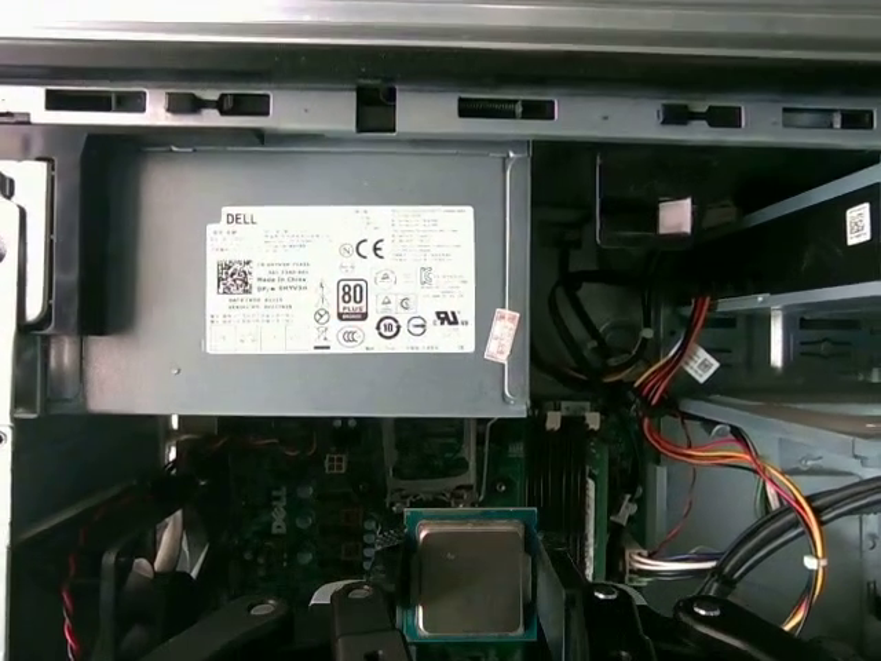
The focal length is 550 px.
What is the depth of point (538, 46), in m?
0.14
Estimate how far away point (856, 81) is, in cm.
15.1
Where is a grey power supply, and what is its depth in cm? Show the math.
Location: (303, 276)
Opposite edges: (107, 277), (528, 280)
Apparent size = √((528 - 107)² + (280 - 277)²) = 421 px
Physical size ≈ 12.2 cm
Depth = focal length · physical size / apparent size = 550 · 12.2 / 421 = 15.9 cm
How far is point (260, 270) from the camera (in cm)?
15.7
